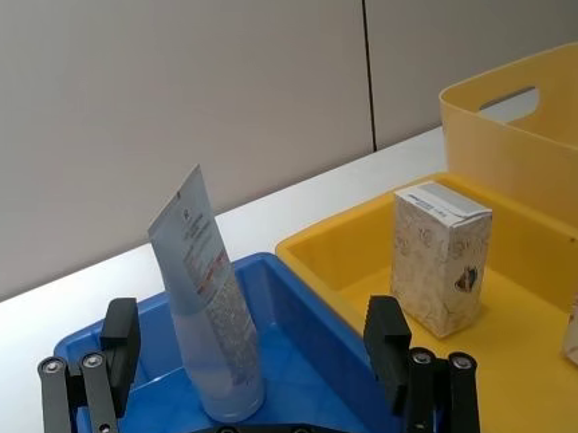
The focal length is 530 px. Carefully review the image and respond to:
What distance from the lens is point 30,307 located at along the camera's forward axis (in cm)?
46.7

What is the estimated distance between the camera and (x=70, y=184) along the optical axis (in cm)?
47.9

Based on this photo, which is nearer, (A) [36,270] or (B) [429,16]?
(A) [36,270]

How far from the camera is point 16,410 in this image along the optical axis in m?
0.374

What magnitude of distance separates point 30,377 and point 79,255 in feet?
0.485

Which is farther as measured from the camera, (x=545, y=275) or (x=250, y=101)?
(x=250, y=101)

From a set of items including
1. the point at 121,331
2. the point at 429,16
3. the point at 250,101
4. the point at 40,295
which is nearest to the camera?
the point at 121,331

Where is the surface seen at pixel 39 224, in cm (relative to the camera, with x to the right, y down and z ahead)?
(-23.6, 0.7, 47.9)

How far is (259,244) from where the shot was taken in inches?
20.26

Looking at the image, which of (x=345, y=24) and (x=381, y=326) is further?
(x=345, y=24)

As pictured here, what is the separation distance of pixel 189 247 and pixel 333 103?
15.24 inches

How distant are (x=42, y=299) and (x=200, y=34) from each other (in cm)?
28.8

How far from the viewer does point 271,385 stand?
36.1 centimetres

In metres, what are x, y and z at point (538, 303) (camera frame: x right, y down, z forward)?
(0.188, 0.067, 0.417)

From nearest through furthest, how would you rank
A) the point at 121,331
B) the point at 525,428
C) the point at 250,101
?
the point at 121,331 < the point at 525,428 < the point at 250,101

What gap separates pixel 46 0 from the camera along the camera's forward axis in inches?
16.01

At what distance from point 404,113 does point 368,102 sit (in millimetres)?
65

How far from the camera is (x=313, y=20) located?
543mm

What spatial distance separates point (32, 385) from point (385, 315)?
34.0 centimetres

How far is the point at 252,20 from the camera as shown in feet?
1.667

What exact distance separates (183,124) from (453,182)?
25.5cm

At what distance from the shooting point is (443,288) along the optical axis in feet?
1.200

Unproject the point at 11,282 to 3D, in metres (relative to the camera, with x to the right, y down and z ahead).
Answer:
(-0.271, 0.064, 0.487)
